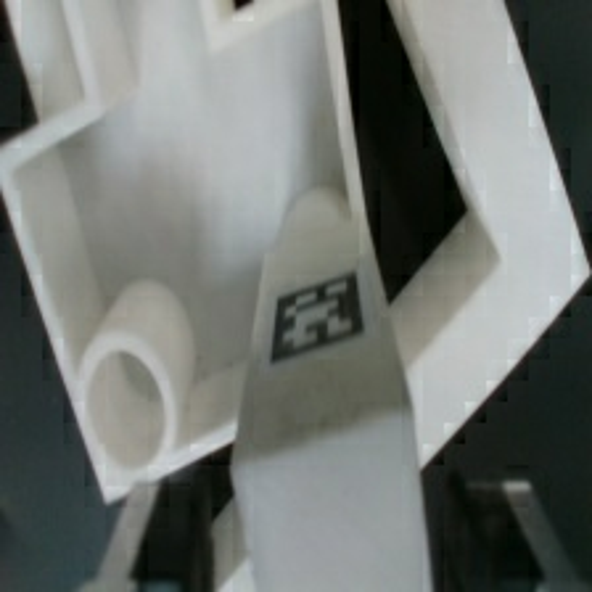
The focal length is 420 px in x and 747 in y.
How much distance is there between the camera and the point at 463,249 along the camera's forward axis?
140 mm

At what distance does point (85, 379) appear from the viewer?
133mm

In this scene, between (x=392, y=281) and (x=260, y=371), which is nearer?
(x=260, y=371)

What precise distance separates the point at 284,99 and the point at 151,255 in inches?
2.27

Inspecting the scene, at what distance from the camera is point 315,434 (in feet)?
0.214

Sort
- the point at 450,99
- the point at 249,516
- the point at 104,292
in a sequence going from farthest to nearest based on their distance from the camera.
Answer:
the point at 104,292
the point at 450,99
the point at 249,516

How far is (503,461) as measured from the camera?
17.2cm

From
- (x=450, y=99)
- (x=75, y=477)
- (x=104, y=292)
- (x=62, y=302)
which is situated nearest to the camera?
(x=450, y=99)

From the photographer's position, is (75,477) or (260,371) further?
(75,477)

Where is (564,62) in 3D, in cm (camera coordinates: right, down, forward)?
(8.7, -4.3, 13.8)

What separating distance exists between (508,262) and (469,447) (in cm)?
6.3

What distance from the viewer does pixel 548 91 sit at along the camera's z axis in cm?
14.0

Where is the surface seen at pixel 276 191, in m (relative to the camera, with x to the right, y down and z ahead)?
(-0.009, -0.020, 0.147)

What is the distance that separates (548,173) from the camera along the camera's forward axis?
0.118m

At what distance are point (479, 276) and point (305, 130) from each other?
0.203 ft

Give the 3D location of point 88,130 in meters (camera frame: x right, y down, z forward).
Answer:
(-0.072, -0.031, 0.142)

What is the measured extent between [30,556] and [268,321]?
0.522 ft

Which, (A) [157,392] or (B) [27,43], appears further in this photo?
(A) [157,392]

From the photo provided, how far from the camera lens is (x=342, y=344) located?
0.256 feet

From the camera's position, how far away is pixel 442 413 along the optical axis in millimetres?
134

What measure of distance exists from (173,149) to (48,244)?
42 millimetres

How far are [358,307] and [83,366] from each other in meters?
0.095

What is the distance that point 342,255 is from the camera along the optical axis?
104mm
